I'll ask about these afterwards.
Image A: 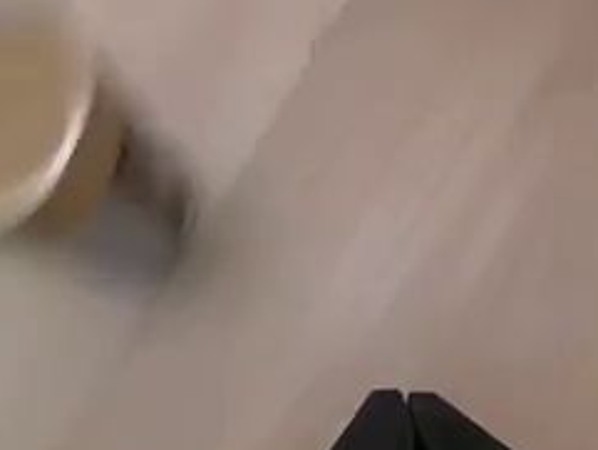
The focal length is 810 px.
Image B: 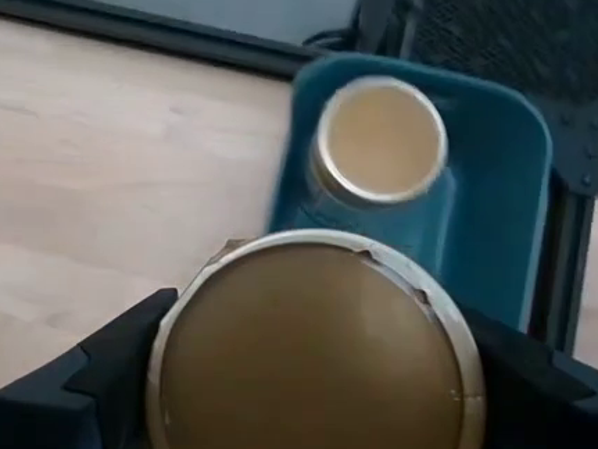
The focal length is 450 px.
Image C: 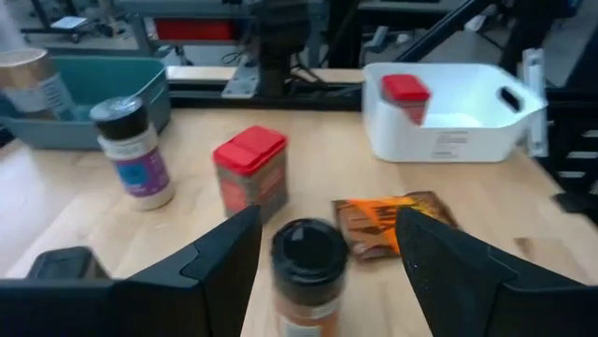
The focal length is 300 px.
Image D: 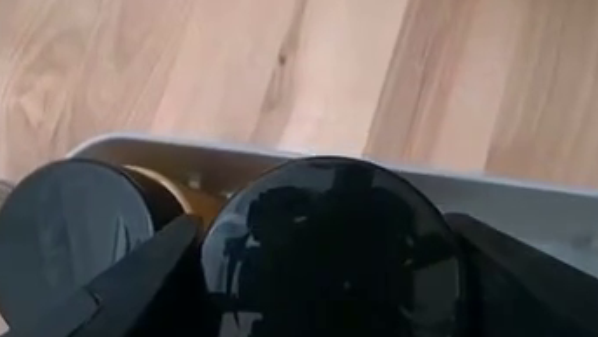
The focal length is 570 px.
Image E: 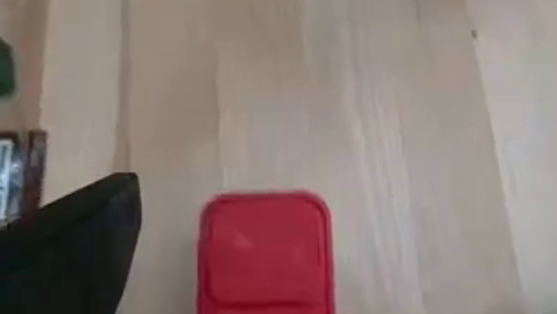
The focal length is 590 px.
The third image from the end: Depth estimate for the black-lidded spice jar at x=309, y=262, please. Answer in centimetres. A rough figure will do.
16
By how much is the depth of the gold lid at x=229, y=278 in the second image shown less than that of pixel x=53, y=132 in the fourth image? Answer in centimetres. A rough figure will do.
18
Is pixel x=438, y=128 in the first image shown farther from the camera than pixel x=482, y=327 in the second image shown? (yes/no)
Yes
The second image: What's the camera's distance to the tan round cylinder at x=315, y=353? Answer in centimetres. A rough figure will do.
7
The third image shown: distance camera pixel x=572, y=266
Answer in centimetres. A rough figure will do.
27
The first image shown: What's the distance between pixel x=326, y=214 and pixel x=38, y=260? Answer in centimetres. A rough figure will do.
11
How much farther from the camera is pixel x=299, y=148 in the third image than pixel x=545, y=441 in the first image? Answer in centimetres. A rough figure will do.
14
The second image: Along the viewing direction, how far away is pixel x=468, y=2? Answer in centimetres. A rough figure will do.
62
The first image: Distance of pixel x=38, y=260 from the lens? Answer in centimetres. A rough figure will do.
30
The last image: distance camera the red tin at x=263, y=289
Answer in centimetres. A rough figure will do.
20
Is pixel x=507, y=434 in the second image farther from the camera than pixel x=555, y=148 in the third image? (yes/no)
No
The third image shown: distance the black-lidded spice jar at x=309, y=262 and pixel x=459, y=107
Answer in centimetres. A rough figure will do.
42
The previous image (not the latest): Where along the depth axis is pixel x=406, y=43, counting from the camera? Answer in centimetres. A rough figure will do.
24
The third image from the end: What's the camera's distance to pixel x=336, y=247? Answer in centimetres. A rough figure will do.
16
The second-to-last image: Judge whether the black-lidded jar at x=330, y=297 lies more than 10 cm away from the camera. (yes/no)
No
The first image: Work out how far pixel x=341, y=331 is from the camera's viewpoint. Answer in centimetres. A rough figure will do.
28
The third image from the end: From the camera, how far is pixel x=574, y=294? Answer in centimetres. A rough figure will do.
4
